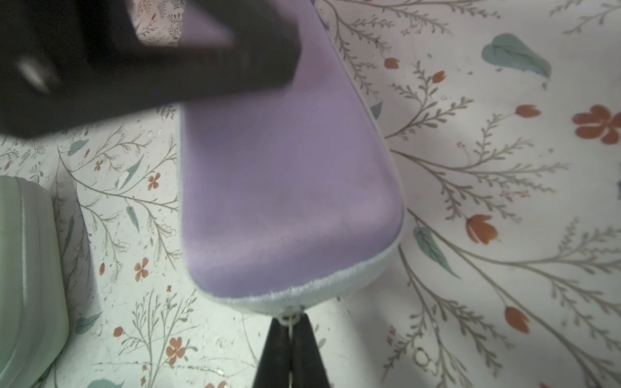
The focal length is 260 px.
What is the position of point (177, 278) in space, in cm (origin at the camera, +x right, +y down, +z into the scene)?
(-8.3, 4.8, 16.0)

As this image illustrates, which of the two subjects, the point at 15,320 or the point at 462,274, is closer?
the point at 462,274

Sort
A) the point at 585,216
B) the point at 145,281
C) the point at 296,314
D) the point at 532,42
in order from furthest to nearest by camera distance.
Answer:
the point at 145,281, the point at 532,42, the point at 585,216, the point at 296,314

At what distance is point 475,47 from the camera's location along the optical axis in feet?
0.472

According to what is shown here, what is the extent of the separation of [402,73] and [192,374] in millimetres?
191

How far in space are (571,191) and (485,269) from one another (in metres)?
0.043

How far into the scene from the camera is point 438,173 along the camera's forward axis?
0.129 metres

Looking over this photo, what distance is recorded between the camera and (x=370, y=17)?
17.6cm

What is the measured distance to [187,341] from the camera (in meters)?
0.144

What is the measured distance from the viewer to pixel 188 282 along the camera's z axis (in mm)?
156

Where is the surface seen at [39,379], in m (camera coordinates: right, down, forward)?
(-0.187, 0.119, 0.173)

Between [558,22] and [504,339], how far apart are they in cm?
14.0

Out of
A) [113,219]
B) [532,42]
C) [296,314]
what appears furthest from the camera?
[113,219]

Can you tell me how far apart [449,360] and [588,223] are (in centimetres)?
7.0

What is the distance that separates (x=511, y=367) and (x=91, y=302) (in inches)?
9.42

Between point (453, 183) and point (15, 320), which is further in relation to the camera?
point (15, 320)

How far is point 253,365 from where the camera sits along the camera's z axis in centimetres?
12.9

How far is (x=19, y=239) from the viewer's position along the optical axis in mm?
180

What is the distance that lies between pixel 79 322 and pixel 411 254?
222mm

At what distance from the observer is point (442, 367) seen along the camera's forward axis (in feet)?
0.348

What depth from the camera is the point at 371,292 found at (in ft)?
0.400

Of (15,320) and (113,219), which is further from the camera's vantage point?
(113,219)

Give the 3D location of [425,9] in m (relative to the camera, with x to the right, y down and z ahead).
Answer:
(0.070, -0.106, 0.163)
